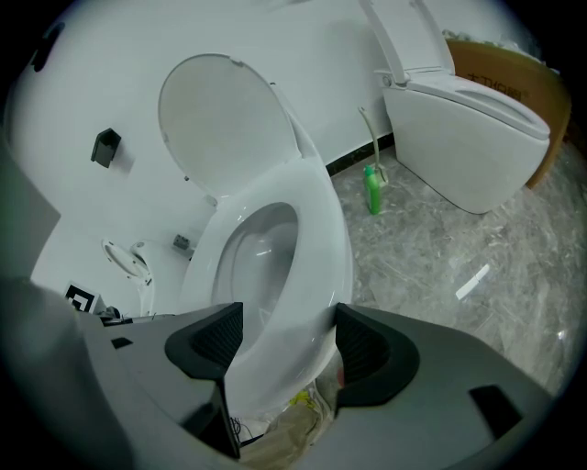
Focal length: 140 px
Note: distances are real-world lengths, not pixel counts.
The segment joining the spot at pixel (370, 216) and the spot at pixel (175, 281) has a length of 45.0 inches.
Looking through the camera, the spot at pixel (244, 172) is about 14.8 inches away.
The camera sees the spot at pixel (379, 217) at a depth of 22.2 inches.
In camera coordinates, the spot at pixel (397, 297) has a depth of 15.6 inches.
